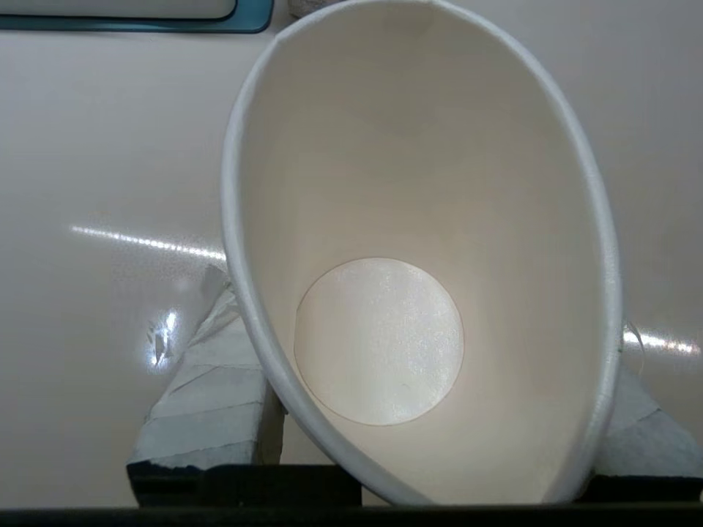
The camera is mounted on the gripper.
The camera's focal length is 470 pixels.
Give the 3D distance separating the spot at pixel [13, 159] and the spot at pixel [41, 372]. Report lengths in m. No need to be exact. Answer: roughly 0.14 m
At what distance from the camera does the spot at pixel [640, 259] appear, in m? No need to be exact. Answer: It's 0.24 m away.
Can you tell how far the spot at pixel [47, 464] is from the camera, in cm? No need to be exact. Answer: Close to 24 cm.
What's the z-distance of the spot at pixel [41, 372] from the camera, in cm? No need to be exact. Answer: 26 cm from the camera.
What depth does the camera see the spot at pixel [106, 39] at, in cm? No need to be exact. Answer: 32 cm from the camera.
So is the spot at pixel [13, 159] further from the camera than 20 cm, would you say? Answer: Yes.
